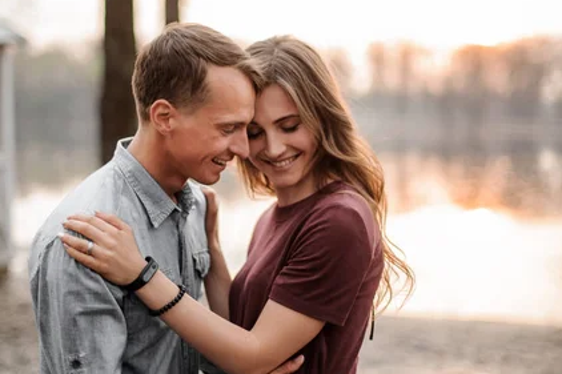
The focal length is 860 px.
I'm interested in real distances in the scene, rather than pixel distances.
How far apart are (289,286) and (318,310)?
0.12m

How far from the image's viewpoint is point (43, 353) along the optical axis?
2.50m

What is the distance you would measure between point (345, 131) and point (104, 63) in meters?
6.35

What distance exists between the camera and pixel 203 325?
2.58 m

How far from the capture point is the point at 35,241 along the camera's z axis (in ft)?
8.47

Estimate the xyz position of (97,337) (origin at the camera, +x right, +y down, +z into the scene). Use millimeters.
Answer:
(-503, 414, 2363)

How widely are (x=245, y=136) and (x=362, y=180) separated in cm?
48

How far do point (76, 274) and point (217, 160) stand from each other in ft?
1.98

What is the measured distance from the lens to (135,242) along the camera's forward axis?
2533 mm

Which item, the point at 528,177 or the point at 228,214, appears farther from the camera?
the point at 528,177

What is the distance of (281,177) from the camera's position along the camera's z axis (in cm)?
295

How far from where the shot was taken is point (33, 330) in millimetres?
9162

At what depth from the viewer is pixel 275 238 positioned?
9.62ft

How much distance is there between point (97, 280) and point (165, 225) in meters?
0.39

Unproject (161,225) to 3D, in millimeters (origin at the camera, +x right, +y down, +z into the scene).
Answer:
(-377, 122, 2721)

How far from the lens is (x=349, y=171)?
300cm

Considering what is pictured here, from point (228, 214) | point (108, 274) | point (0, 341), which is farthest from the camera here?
point (228, 214)

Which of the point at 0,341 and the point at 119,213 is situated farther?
the point at 0,341

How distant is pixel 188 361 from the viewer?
2833 mm

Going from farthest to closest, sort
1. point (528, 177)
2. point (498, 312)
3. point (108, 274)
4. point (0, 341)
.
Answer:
point (528, 177), point (498, 312), point (0, 341), point (108, 274)

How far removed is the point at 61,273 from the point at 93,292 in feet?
0.34

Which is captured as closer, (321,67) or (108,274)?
(108,274)

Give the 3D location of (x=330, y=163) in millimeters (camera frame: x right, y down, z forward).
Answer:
(175, -84, 3026)
